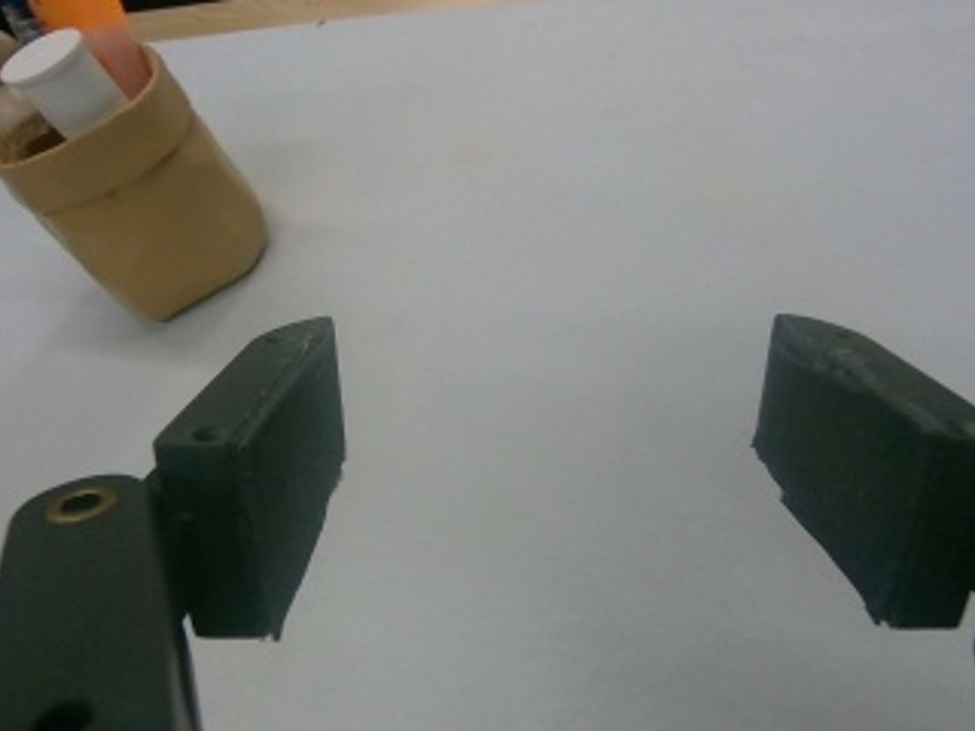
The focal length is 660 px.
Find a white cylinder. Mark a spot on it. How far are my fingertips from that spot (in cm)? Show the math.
Where the fingertips would meet: pixel (557, 403), depth: about 11.2 cm
White cylinder: pixel (56, 71), depth: about 19.5 cm
Forward = object depth - fingertip depth = 19.5 - 11.2 = 8.3 cm
Right of the fingertips: about -14.2 cm
Down from the fingertips: about -9.4 cm
Distance = sqrt(forward^2 + right^2 + down^2) = sqrt(8.3^2 + (-14.2)^2 + (-9.4)^2) = 18.9 cm
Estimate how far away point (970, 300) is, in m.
0.182
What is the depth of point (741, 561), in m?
0.154
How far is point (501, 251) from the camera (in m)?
0.241
